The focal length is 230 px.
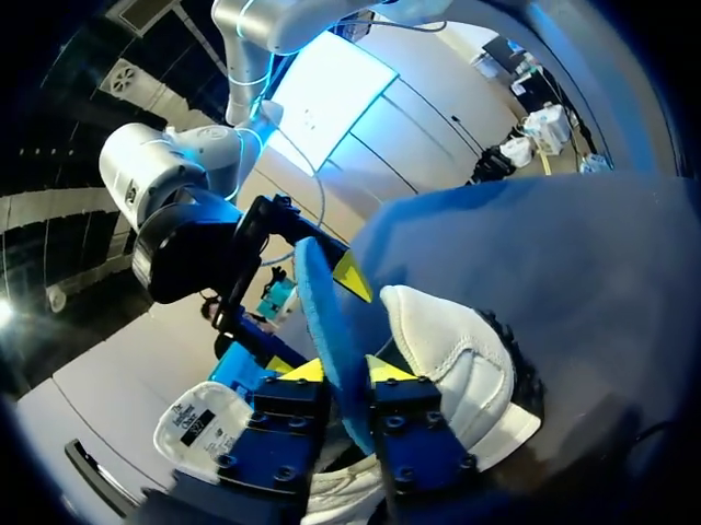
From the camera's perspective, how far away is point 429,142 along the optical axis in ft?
6.074

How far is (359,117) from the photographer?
1328 millimetres

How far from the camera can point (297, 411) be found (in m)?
0.068

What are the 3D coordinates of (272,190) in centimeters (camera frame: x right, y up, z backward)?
(-72.2, 73.0, -202.8)

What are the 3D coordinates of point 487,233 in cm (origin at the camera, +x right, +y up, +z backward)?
(18.0, 4.4, -25.8)

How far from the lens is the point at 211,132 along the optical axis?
241mm

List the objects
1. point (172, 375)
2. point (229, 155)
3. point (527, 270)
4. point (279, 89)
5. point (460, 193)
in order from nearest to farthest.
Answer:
point (527, 270)
point (229, 155)
point (460, 193)
point (279, 89)
point (172, 375)

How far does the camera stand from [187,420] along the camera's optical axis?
10.5 cm

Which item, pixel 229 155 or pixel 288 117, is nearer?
pixel 229 155

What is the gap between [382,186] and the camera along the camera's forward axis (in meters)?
2.019

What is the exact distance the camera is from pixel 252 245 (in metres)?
0.165

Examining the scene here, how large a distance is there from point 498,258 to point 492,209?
0.345ft

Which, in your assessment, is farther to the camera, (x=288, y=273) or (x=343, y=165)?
(x=288, y=273)

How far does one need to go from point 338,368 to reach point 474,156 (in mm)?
2523

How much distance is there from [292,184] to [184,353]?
205.3 centimetres

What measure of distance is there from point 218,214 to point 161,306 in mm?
2779

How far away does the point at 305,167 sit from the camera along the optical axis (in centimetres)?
168.0

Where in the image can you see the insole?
(330, 317)
